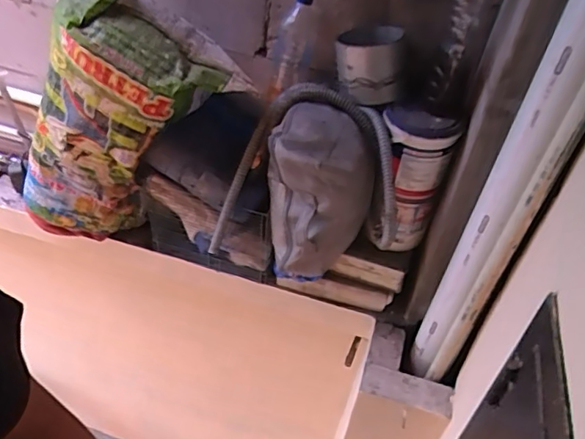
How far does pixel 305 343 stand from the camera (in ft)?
5.070

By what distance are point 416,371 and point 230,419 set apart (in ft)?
3.471

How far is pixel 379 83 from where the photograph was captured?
1001mm

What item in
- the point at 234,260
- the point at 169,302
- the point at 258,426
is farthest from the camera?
the point at 258,426

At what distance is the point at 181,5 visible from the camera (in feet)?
3.536

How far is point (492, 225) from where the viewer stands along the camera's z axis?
0.934 m

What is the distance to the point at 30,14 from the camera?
50.47 inches

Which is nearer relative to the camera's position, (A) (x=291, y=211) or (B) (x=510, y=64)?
(B) (x=510, y=64)

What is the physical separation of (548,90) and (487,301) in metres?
0.420

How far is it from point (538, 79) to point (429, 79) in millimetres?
219

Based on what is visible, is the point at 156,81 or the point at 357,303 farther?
the point at 357,303

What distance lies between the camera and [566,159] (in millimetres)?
766

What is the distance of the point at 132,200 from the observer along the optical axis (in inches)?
50.83

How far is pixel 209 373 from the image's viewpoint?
1913mm

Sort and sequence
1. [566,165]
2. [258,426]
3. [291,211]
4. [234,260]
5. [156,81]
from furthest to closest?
[258,426] > [234,260] > [291,211] > [156,81] > [566,165]

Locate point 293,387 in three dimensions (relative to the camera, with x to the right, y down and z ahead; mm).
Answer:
(5, 575, 1796)

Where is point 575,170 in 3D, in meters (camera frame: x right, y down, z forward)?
(0.415, -0.072, 0.769)

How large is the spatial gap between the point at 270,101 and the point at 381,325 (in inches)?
23.68

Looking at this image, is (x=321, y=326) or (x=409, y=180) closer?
(x=409, y=180)

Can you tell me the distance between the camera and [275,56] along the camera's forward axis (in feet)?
3.661

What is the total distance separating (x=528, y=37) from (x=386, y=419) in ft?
2.740

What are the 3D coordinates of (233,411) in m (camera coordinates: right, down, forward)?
(-0.225, 0.734, 2.002)

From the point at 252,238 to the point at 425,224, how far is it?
40.6cm
